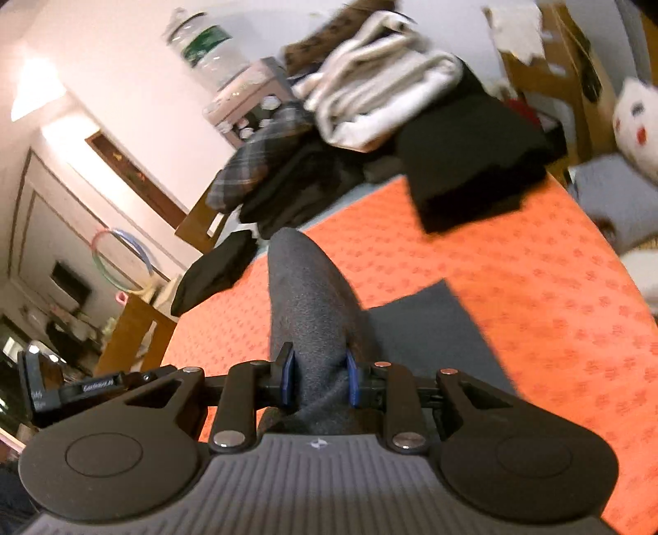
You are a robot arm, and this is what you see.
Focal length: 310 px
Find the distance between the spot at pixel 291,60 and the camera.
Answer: 0.409 metres.
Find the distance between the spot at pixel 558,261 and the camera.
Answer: 0.216 metres.
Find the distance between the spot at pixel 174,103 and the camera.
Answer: 1.013 metres.
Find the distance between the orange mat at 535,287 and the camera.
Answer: 0.221 metres.
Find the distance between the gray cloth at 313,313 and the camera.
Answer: 0.124 metres.
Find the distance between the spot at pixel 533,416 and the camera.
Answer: 0.055 metres.
